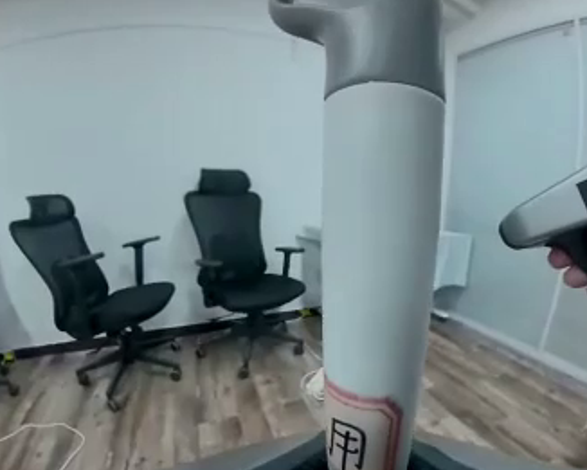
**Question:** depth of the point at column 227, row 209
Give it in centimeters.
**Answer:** I'd estimate 181.7 centimeters.

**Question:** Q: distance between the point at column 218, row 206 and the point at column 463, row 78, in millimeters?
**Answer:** Somewhere around 2247 millimeters.

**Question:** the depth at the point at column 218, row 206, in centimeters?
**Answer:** I'd say 178.9 centimeters.

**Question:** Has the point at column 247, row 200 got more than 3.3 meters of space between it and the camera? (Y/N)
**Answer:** N

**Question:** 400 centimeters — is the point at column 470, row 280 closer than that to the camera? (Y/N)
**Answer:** Y

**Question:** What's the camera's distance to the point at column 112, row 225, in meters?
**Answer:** Roughly 1.707 meters.

